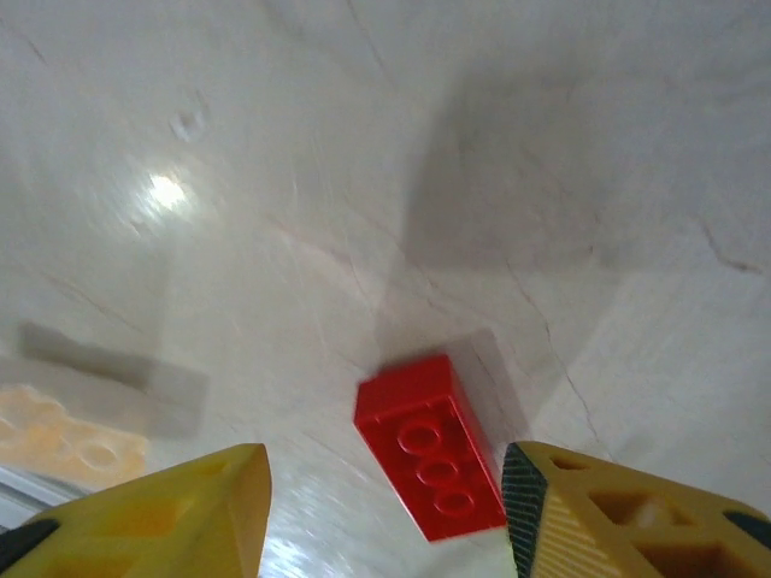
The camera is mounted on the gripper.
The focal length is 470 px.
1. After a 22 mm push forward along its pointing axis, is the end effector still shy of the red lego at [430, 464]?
Yes.
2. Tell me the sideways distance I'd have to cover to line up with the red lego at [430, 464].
15 mm to the right.
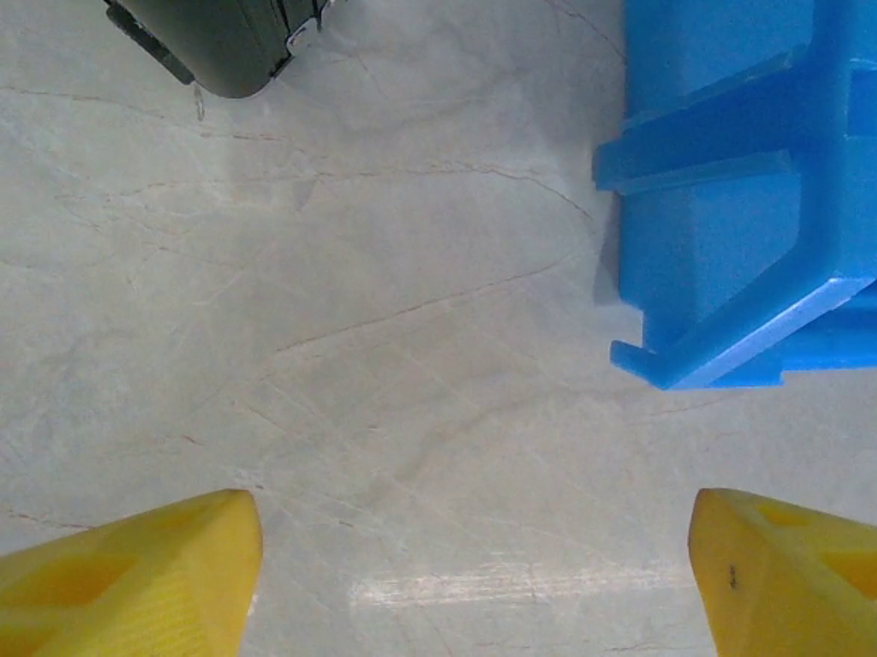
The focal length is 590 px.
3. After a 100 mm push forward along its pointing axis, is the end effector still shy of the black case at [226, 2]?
No.
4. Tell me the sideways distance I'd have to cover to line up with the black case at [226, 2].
47 mm to the left.
